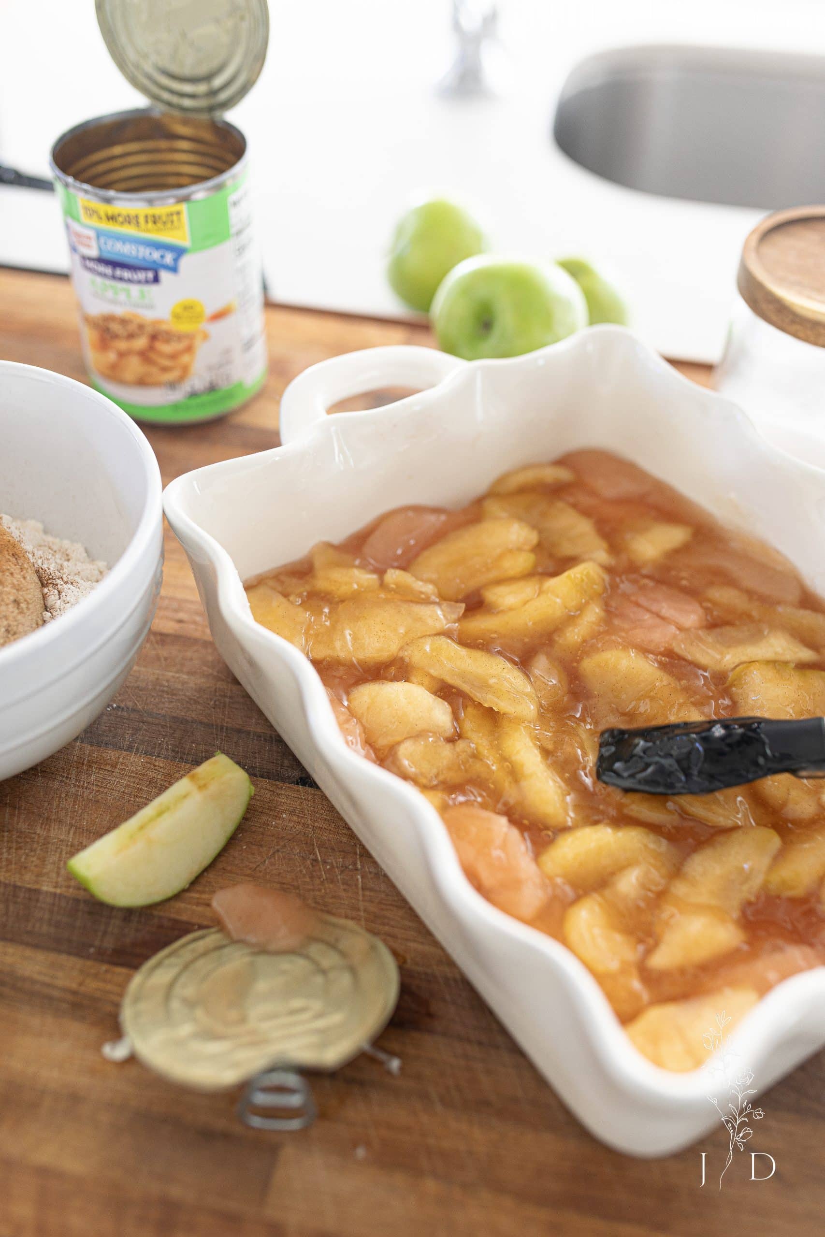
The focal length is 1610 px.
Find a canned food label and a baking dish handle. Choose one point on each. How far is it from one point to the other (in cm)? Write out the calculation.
Canned food label: pixel (168, 302), depth ≈ 80.2 cm
Baking dish handle: pixel (356, 381), depth ≈ 76.1 cm
Gap in the image plane ≈ 10.6 cm
Depth gap = 80.2 - 76.1 = 4.1 cm
Straight-line distance = √(gap in the image plane² + depth gap²) = √(10.6² + 4.1²) = 11.4 cm
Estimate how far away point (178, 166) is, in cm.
84.5
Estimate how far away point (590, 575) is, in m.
0.72
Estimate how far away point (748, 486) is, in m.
0.75
